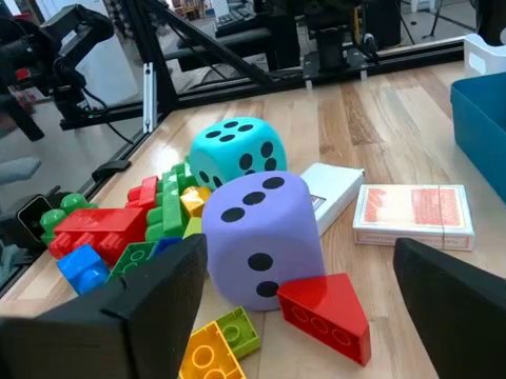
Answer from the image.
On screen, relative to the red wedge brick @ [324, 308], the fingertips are higher.
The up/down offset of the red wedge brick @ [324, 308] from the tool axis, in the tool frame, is 8.9 cm down.
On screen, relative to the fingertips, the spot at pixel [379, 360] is lower.
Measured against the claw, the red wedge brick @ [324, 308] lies right.
